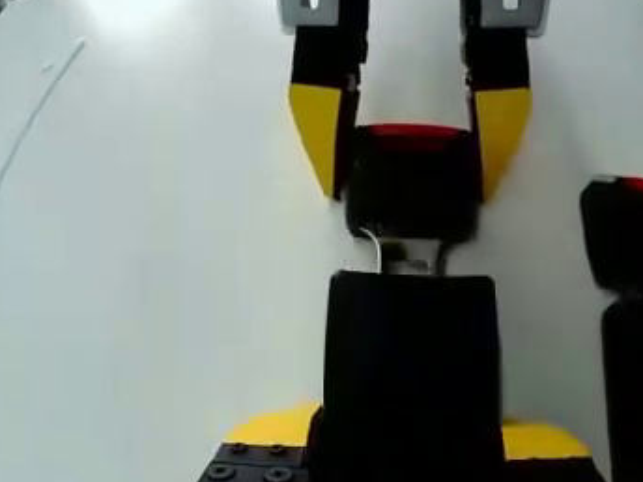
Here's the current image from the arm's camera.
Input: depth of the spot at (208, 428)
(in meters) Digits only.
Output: 0.130
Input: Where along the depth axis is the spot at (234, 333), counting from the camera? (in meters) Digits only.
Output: 0.145
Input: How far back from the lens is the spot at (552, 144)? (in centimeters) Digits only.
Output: 16.0
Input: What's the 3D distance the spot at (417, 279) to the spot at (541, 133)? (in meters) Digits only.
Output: 0.113
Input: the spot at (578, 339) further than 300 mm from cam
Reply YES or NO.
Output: NO
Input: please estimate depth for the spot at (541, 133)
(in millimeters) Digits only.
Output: 164
